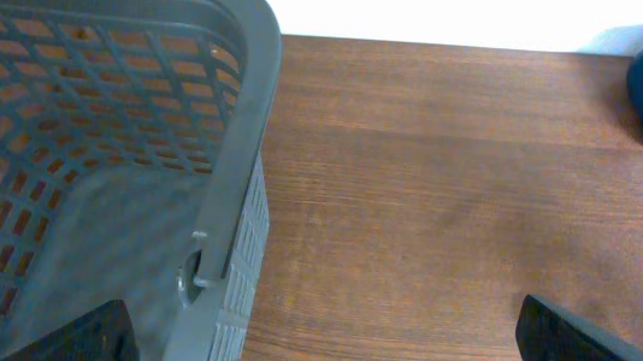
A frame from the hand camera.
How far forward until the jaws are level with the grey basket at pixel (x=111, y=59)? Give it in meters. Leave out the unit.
0.243
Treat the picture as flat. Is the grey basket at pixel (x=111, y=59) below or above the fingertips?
above
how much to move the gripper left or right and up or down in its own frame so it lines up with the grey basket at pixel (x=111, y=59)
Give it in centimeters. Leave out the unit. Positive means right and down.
(-16.9, -2.5)
